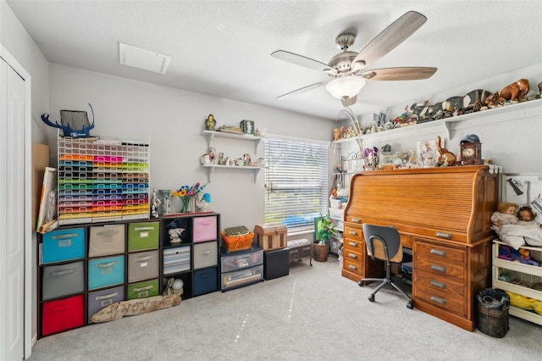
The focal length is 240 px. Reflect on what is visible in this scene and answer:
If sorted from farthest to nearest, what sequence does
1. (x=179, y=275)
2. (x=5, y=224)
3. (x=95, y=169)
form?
(x=179, y=275) → (x=95, y=169) → (x=5, y=224)

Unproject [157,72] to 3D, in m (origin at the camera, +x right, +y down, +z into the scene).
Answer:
(-1.20, -1.14, 2.49)

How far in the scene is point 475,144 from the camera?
2.54 metres

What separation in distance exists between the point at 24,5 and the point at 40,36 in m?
0.40

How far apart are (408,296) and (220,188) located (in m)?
2.65

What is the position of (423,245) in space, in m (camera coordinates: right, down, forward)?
(1.59, 0.68, 2.46)

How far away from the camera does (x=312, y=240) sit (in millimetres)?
4223

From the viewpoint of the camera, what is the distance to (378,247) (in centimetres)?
270

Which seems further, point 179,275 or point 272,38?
point 179,275

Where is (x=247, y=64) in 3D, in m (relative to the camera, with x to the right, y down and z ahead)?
(-0.23, -1.14, 2.32)

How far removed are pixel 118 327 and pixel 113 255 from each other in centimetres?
65

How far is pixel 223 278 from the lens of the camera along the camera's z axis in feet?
9.34

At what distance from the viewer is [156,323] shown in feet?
7.21

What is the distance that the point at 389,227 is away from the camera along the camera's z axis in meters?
2.53

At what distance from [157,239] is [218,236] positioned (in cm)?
67

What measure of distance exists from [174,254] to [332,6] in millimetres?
2699

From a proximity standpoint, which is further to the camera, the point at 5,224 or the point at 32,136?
the point at 32,136

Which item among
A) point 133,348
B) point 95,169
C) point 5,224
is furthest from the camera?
point 95,169

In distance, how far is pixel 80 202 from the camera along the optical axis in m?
2.21

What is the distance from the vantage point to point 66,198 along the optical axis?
2.15 metres

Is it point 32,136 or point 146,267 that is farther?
point 146,267

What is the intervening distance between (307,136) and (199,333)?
3258 millimetres

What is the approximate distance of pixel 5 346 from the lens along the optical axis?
149 centimetres
